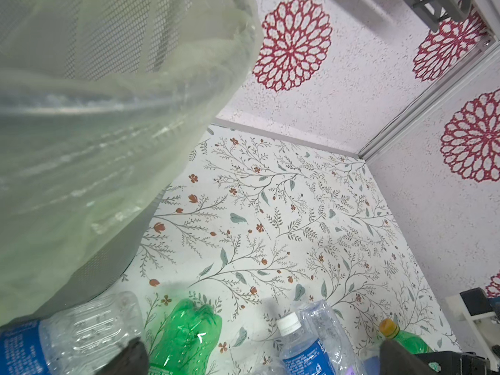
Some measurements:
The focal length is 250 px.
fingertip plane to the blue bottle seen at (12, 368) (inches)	1.9
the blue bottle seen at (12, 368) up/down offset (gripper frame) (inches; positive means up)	-3.4
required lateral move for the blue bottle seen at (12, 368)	left
